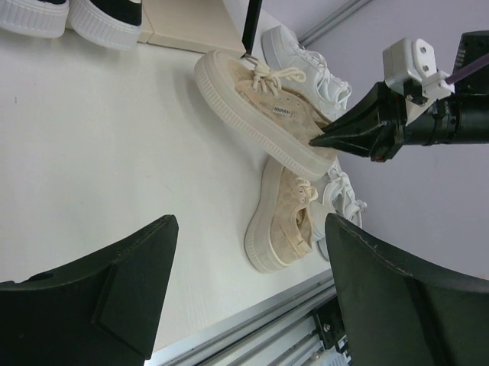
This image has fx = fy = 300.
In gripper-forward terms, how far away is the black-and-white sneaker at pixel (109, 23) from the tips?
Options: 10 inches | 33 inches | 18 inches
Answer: 10 inches
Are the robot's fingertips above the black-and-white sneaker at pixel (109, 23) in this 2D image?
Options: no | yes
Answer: no
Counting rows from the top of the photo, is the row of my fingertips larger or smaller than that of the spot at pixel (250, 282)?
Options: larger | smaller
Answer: smaller
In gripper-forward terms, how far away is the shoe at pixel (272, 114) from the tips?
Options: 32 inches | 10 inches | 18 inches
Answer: 10 inches
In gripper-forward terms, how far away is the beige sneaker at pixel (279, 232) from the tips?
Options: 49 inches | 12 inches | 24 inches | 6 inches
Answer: 6 inches
